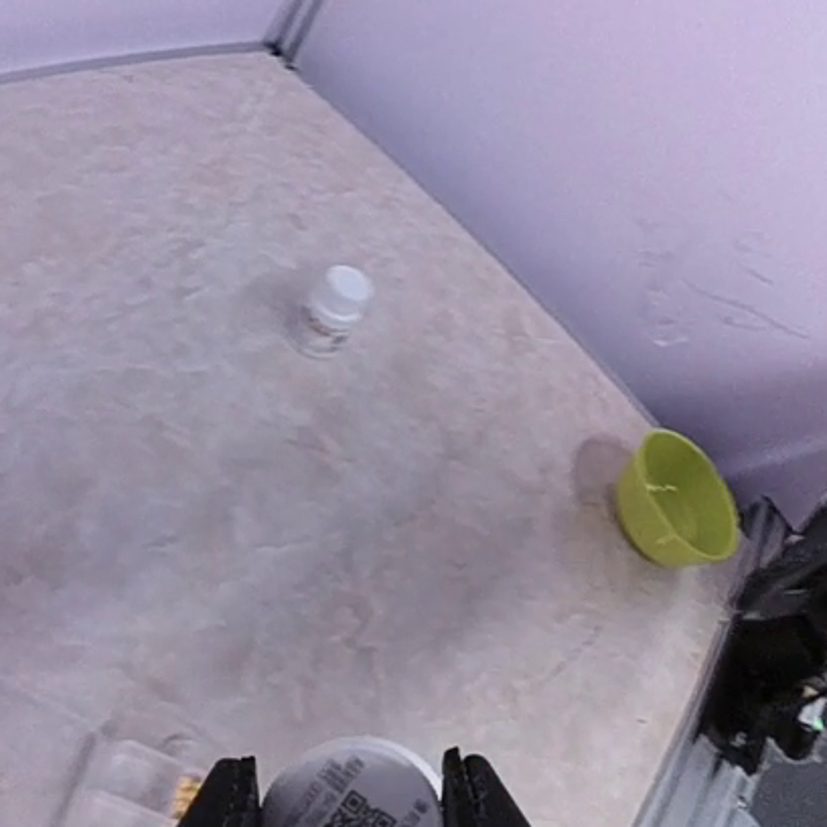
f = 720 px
**8.1 centimetres wide hole, the small white bottle pass or not
Return JSON.**
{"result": true}

**How far is the small white bottle located at (341, 294) from the yellow-green bowl located at (678, 473) (centimetres)? Return JSON.**
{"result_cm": 31.6}

**What's farther from the viewpoint: the yellow-green bowl or the small white bottle? Return JSON.**
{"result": "yellow-green bowl"}

